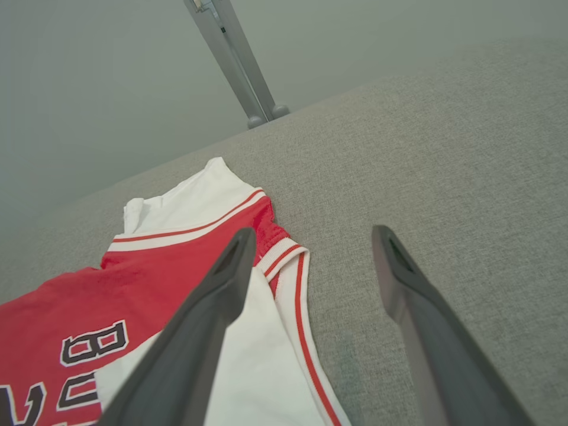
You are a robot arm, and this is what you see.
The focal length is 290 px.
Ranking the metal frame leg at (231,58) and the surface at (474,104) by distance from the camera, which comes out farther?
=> the metal frame leg at (231,58)
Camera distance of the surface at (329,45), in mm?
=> 602 millimetres
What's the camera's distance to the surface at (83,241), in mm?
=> 347 millimetres
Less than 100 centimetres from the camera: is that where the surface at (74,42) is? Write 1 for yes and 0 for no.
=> 1
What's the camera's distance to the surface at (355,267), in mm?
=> 193 millimetres
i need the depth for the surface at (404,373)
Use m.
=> 0.147 metres
